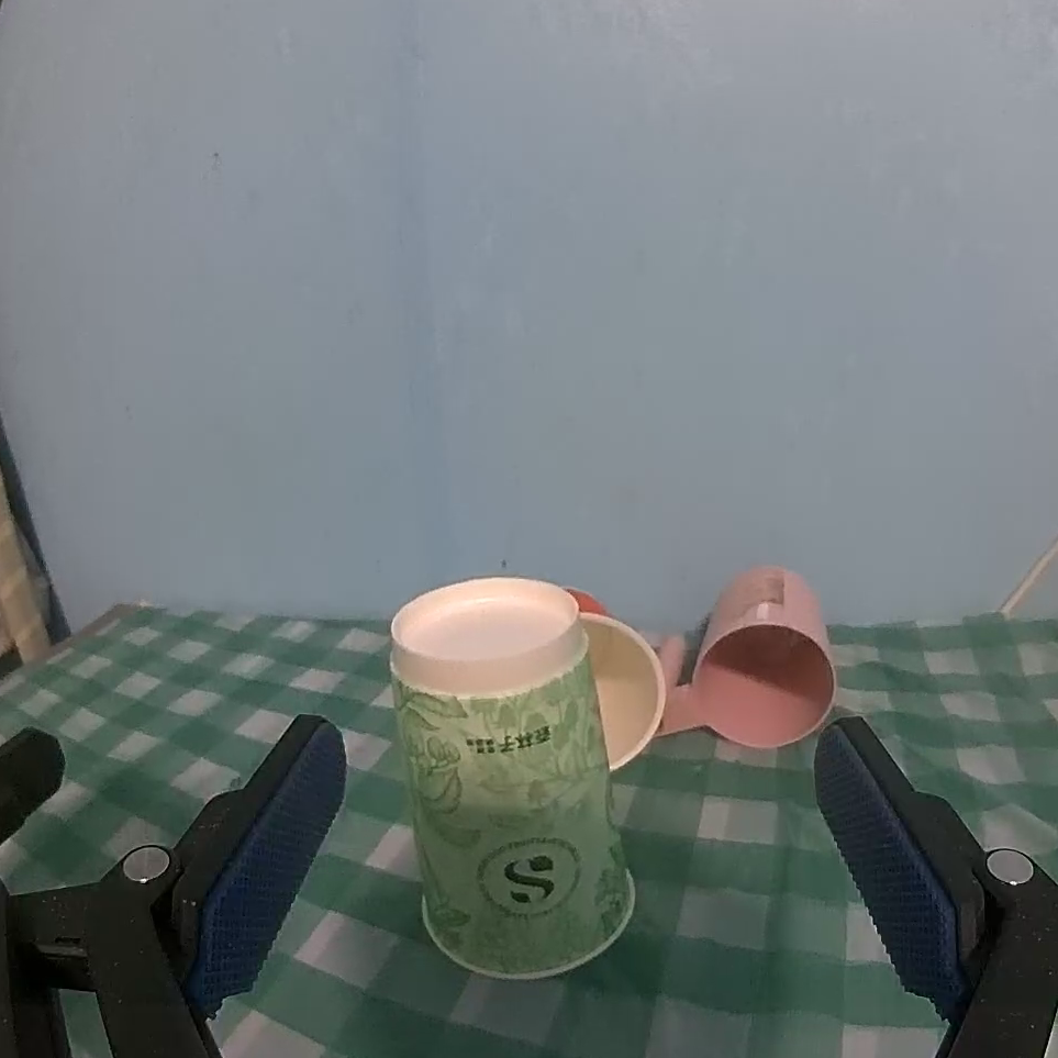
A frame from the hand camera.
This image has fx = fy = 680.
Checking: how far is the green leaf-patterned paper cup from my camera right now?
Looks like 187 mm.

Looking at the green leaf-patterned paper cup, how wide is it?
Maybe 63 mm.

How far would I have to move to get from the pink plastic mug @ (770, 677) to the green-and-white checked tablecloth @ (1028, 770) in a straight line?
I get 160 mm.

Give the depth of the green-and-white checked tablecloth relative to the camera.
The camera is 280 mm from the green-and-white checked tablecloth.

